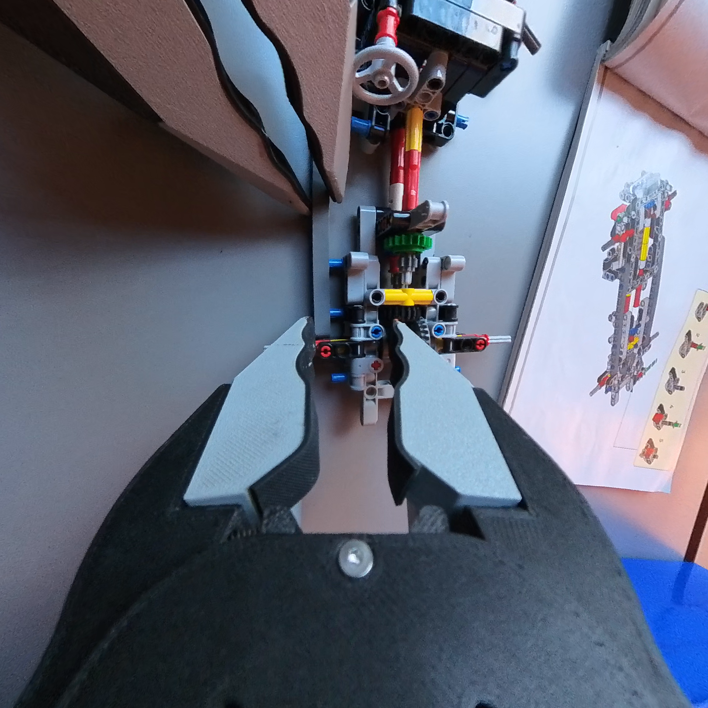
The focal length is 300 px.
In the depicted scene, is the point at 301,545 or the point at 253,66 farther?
the point at 253,66

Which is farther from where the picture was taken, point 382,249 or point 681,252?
point 681,252

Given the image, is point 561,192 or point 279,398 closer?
point 279,398

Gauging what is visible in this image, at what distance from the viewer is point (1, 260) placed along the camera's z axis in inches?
4.57

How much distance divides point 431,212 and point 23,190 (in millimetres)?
157

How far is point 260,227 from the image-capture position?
140 mm

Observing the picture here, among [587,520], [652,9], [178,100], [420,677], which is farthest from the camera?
[652,9]

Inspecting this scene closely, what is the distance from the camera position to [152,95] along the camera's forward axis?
82 mm

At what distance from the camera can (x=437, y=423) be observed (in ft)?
0.266

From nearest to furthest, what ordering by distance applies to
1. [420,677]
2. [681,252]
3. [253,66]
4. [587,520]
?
[420,677] < [587,520] < [253,66] < [681,252]

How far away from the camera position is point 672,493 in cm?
27.1

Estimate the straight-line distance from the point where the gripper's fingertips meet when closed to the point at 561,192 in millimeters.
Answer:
156

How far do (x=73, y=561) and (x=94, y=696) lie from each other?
15.6cm

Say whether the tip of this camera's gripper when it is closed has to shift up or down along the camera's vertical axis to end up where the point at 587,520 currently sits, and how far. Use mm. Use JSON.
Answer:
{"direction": "down", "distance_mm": 47}

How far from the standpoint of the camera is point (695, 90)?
0.174 meters

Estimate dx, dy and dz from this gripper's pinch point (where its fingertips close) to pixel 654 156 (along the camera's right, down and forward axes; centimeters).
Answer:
(19.6, -11.4, 4.0)

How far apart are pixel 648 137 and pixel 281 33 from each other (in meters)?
0.240

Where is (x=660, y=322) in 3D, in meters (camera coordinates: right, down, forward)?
(0.229, -0.024, 0.222)

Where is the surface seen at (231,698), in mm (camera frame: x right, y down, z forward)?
(-15, 43, 37)

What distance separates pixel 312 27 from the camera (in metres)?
0.079

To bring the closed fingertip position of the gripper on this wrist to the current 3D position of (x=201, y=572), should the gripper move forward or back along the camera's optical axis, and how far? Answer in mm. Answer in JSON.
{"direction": "back", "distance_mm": 105}

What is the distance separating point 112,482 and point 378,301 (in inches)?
5.97

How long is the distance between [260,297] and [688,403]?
0.346 metres

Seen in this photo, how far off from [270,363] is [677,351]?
31.0 cm

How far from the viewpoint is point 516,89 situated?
163 mm

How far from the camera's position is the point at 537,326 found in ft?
0.626

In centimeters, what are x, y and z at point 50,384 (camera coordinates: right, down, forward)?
(-13.0, 1.3, 12.7)
